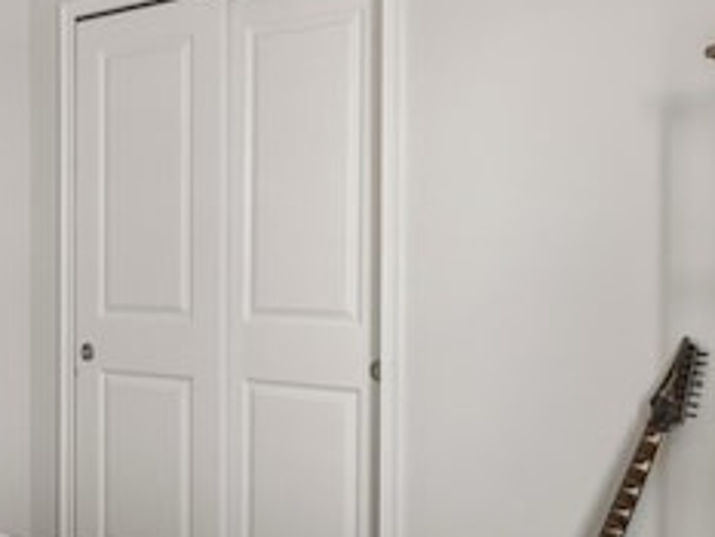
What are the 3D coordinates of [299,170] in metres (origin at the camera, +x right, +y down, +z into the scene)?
(-0.19, -0.30, 2.90)

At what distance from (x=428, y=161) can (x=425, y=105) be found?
0.50ft

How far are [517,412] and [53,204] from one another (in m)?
1.81

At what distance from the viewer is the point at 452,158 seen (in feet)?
8.64

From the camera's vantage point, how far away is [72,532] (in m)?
3.29

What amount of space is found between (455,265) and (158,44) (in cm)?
130

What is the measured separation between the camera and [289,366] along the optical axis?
293 centimetres

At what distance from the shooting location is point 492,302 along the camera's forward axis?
2.58 meters

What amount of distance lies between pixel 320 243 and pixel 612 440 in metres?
0.98

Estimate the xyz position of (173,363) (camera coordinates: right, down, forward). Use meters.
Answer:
(-0.62, 0.32, 3.12)

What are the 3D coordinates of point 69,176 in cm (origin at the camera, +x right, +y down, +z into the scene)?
(-104, -33, 331)

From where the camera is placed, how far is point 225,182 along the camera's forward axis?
301 centimetres

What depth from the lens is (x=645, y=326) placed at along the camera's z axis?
2.40 meters

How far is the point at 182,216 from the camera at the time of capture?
3100 mm

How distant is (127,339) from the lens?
321cm

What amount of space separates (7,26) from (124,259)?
3.35ft

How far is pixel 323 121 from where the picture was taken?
2862 millimetres

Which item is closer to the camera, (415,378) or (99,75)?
(415,378)

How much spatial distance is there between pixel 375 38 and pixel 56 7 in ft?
4.27
